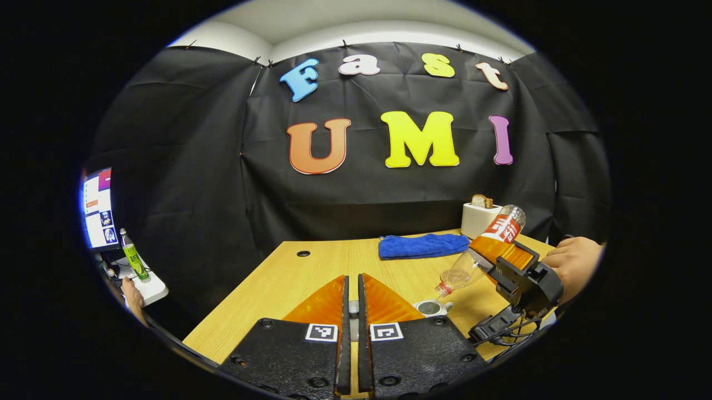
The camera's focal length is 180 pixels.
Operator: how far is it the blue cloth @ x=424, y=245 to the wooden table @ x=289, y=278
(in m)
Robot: about 0.462 meters
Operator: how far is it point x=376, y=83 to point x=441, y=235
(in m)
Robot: about 0.875 meters
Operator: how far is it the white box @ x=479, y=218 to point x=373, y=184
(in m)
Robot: about 0.476 meters
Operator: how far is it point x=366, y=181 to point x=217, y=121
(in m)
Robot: about 0.812 meters
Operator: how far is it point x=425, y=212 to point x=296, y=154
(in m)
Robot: about 0.655 meters
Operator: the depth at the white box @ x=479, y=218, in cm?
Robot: about 57.4 centimeters
